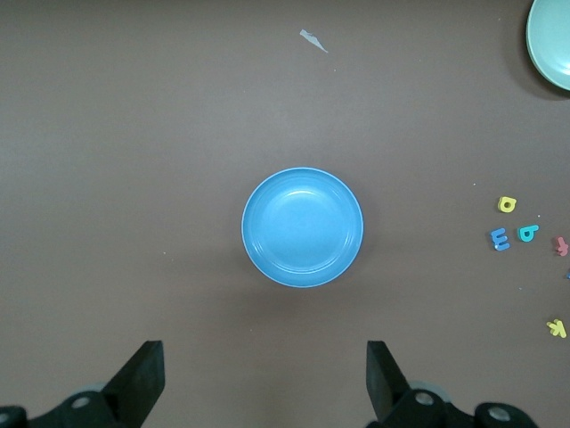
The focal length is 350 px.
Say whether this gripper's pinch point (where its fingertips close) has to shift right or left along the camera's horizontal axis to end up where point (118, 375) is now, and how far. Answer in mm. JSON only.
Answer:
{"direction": "left", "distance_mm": 49}

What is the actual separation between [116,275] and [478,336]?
0.645 meters

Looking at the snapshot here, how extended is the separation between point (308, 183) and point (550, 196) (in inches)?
16.03

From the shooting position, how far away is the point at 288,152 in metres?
0.571

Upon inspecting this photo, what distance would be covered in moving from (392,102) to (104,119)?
1.558 feet

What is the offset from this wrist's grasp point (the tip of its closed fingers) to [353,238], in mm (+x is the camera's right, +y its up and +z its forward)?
(118, 28, 403)

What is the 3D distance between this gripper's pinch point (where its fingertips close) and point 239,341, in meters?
0.479

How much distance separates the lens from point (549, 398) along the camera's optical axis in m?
0.613

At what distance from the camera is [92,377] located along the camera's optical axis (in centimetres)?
62.3

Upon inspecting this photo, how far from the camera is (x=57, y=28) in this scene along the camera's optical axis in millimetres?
554

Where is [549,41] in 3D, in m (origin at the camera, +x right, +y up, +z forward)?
(0.412, 0.277, 0.540)

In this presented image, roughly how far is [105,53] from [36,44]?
0.113 meters

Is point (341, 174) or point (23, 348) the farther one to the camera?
point (23, 348)

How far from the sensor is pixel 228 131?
1.865 feet

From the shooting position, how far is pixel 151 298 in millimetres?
604

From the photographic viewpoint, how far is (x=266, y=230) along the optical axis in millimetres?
576

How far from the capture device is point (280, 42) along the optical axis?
0.551 meters

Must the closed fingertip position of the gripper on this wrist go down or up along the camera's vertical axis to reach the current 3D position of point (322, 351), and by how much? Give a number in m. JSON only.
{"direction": "down", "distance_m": 0.175}

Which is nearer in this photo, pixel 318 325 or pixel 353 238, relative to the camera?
pixel 353 238

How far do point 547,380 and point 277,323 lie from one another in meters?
0.491

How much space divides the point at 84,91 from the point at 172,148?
0.172 metres

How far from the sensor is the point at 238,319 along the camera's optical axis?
1.988ft

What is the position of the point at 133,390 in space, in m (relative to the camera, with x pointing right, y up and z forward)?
(-0.055, -0.061, 0.121)

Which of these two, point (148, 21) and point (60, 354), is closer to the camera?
point (148, 21)

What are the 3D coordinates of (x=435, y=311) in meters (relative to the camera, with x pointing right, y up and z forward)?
(0.258, -0.163, 0.598)
